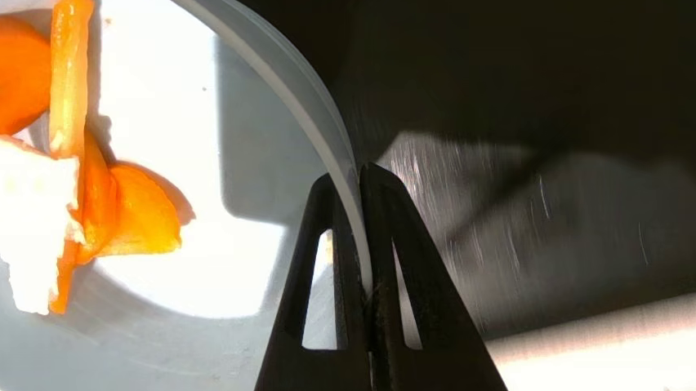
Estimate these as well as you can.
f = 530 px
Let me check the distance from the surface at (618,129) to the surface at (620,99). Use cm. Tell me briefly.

I get 1.0 cm.

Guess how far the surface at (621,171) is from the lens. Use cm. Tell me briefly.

It's about 19.1 cm away.

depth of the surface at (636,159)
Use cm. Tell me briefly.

Its depth is about 18.8 cm.

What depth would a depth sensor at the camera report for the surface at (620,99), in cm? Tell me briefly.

The depth is 18.0 cm.

